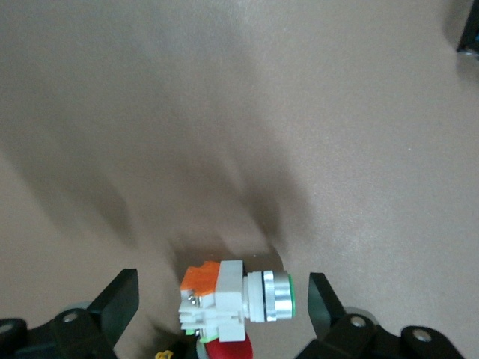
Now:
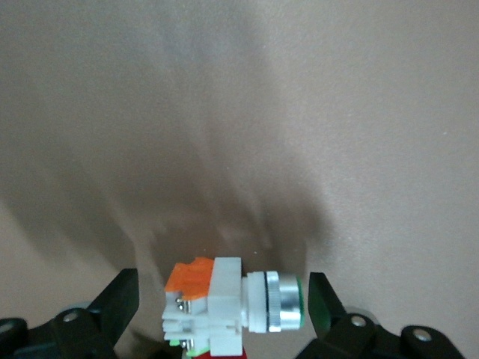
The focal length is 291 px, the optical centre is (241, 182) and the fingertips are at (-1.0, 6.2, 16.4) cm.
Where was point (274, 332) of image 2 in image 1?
[271, 321]
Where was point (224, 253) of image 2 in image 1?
[228, 257]
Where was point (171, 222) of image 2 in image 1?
[183, 232]
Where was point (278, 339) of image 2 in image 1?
[275, 327]
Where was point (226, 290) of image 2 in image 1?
[230, 287]
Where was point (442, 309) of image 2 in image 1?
[420, 299]
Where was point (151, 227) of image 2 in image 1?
[166, 237]
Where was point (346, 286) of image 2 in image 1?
[334, 281]
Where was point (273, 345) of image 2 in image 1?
[273, 333]
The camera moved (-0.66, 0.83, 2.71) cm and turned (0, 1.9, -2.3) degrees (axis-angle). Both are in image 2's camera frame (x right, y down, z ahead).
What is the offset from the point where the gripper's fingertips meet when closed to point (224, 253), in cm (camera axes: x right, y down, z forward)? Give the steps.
Match in image 1: (228, 257)
Lens distortion: small
Corrected for the turn = (228, 257) rotated by (0, -1.9, 2.3) degrees = (215, 256)
Shift in x = 215 - 224 = -9 px, too small to triangulate
Estimated depth ≈ 14.9 cm
Right of the camera = (x - centre x) * depth / focal length = (224 - 241) * 14.9 / 291 = -0.9 cm
Down from the camera = (y - centre y) * depth / focal length = (253 - 182) * 14.9 / 291 = 3.6 cm
From the fingertips = (right, down, depth) - fingertips = (-0.9, 3.6, 14.9) - (-1.0, 6.2, 16.4) = (0.1, -2.6, -1.5) cm
Between the fingers? no
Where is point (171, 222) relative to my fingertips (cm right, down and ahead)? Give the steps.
Match in image 1: (183, 232)
Lens distortion: small
Corrected for the turn = (183, 232) rotated by (0, -1.9, 2.3) degrees = (171, 230)
Shift in y = 230 - 222 = 8 px, too small to triangulate
Estimated depth ≈ 14.5 cm
Right of the camera = (x - centre x) * depth / focal length = (171 - 241) * 14.5 / 291 = -3.5 cm
Down from the camera = (y - centre y) * depth / focal length = (222 - 182) * 14.5 / 291 = 2.0 cm
From the fingertips = (right, down, depth) - fingertips = (-3.5, 2.0, 14.5) - (-1.0, 6.2, 16.4) = (-2.5, -4.2, -1.9) cm
Between the fingers? no
